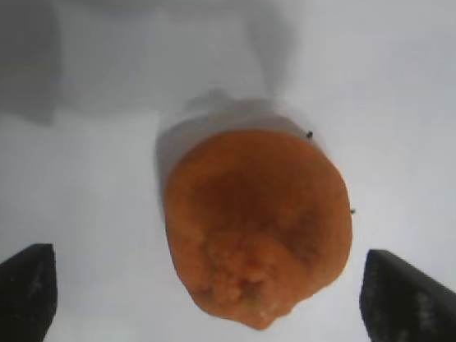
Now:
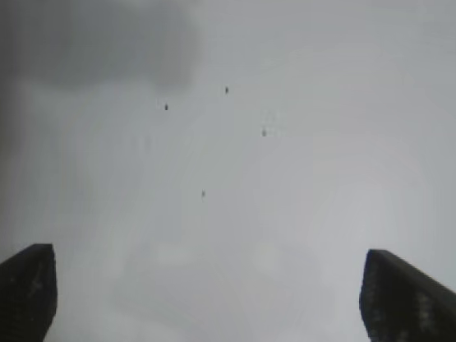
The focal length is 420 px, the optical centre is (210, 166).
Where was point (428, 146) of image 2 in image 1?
out of view
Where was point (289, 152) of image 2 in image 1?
out of view
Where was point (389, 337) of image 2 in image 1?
on the gripper
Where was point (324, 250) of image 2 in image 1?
out of view
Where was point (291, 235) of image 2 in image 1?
out of view
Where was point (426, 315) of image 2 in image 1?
on the gripper
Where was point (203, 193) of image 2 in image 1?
out of view
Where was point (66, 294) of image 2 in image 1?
out of view
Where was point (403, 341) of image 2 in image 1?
on the gripper
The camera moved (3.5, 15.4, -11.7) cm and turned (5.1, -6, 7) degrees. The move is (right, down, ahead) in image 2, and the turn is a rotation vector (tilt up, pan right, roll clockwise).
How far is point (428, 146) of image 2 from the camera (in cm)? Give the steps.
Match in image 1: out of view, so can't triangulate
Depth by eye ≈ 32.4 cm
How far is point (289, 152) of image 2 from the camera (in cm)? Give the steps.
Match in image 1: out of view, so can't triangulate
Depth by eye ≈ 33.0 cm
